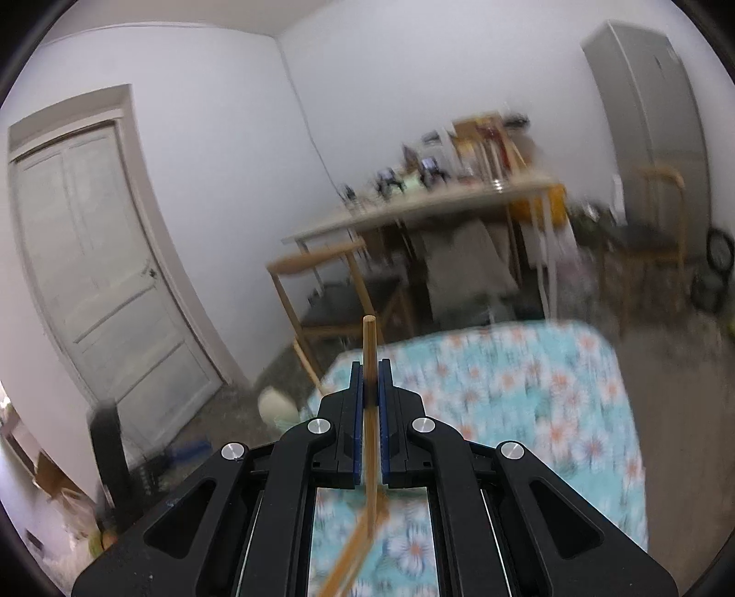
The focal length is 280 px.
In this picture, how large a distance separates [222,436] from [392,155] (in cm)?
234.7

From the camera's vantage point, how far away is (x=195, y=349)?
1530mm

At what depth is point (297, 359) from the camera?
1.71 meters

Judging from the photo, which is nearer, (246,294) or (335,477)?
(335,477)

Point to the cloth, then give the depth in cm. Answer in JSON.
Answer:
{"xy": [528, 390], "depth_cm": 38.8}

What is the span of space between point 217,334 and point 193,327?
0.23 m

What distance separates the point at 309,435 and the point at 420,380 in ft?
1.52

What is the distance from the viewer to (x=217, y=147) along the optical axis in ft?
4.69

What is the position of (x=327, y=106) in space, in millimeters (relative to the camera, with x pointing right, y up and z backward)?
(-437, 1765, -2082)

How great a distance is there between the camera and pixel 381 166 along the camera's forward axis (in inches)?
87.34

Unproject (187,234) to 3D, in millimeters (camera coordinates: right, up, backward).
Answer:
(-1051, 377, -1294)

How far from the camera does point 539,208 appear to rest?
1385 millimetres

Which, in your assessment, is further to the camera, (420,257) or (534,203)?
(420,257)

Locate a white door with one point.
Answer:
[92,257]

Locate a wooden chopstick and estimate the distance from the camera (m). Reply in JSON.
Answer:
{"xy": [370, 353], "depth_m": 0.108}

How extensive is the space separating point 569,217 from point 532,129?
0.73m

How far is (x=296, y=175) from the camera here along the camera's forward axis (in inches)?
83.04

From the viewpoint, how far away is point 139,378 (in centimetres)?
114.8

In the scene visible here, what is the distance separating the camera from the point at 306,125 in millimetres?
2223

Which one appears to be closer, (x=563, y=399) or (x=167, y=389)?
(x=563, y=399)
